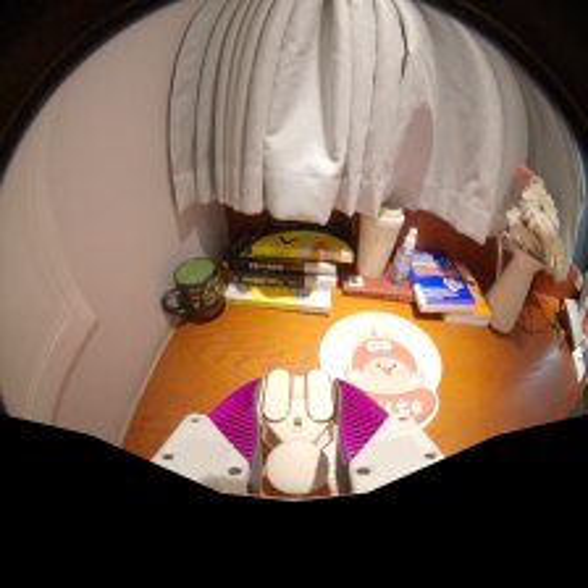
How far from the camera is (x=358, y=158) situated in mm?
286

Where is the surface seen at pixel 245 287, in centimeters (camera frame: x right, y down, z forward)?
(-10.2, -1.2, 47.0)

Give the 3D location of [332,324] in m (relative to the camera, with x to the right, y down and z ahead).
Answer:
(0.071, 0.058, 0.427)

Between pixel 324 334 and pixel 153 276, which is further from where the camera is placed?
pixel 324 334

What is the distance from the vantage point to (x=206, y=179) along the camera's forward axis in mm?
367

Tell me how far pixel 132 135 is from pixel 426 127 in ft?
1.545

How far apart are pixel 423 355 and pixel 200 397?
15.25 inches

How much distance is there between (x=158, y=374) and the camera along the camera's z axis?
33.2cm

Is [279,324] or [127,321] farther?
[279,324]

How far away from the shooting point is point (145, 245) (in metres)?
0.304

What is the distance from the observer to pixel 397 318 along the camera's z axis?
0.429 m

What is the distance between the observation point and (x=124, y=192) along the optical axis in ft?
0.753

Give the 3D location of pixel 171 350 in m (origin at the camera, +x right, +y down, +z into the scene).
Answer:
(-0.226, 0.105, 0.371)

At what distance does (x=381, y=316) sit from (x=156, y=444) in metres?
0.468

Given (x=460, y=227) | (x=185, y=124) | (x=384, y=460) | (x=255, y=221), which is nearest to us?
(x=384, y=460)

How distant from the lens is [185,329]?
41.0 cm

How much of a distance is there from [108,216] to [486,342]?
73.4 centimetres

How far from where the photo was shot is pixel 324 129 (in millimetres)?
259

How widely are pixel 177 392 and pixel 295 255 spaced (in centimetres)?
33.6

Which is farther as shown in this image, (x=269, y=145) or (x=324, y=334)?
(x=324, y=334)

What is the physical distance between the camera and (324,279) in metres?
0.440

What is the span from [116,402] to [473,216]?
70.5cm

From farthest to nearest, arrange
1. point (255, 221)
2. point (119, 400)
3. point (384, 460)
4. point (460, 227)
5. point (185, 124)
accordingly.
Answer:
1. point (255, 221)
2. point (460, 227)
3. point (185, 124)
4. point (119, 400)
5. point (384, 460)
